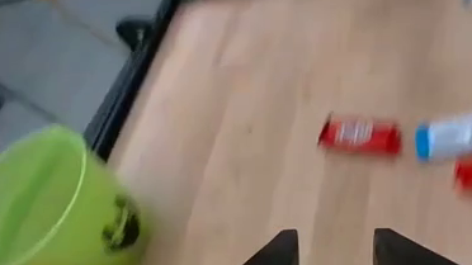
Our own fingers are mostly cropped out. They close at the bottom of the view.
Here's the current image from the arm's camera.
gripper tip distance to the red candy bar at 350,135: 30.7 cm
the green bucket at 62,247 lateral displacement from the fingertips: left 20.7 cm
end effector approach offset of the green bucket: 20.8 cm
